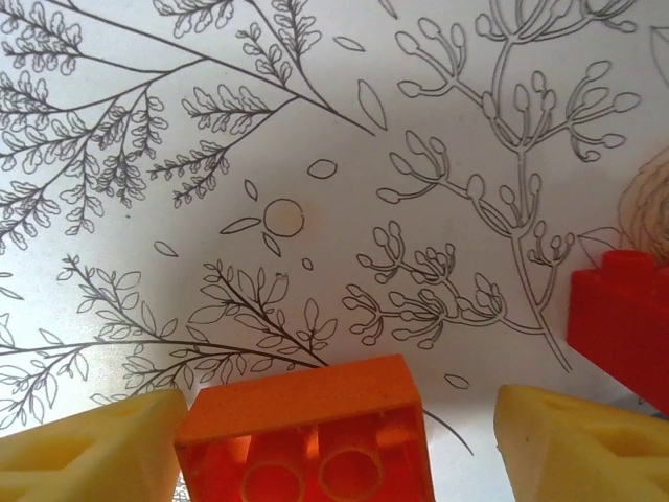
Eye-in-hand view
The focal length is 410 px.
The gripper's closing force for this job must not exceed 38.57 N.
### Range to the orange lego @ x=305, y=434?
8.4 cm

### What's the 3D distance point x=165, y=471 to point x=144, y=227?
5.1 cm

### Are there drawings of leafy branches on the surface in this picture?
Yes, there are.

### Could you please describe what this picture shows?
An orange-red toy brick with its hollow underside visible lies between two yellow gripper fingers, with a red brick at the right, on a pale surface printed with line drawings of plants.

### Determine the distance from the red lego @ x=622, y=324 to the orange lego @ x=305, y=434.
7.1 cm

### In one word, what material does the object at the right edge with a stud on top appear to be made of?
Plastic

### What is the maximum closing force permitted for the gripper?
38.57 N

### How much distance separates the camera from the red lego @ x=622, y=324?
8.6 cm

